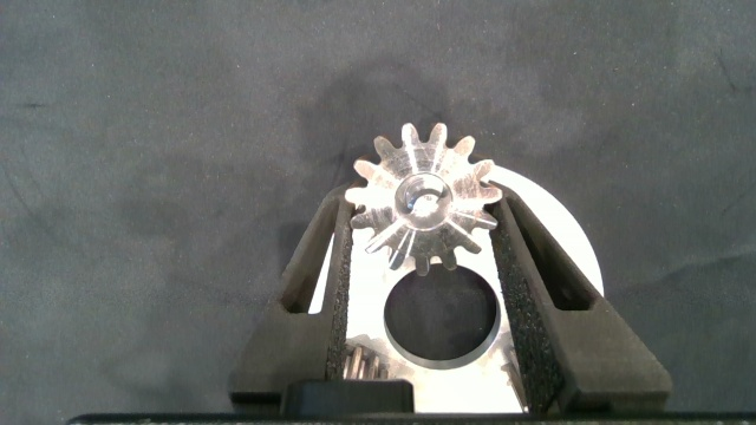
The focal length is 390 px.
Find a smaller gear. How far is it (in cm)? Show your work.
Position in the image: (423, 196)
Endpoints: (409, 125), (436, 256)
Apparent size = sqrt((436 - 409)^2 + (256 - 125)^2) = 134 px
Real size: about 3.7 cm
Depth = focal length * real size / apparent size = 390 * 3.7 / 134 = 10.8 cm
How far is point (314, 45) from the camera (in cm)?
15.3
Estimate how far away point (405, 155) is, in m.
0.10
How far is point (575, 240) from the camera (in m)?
0.15
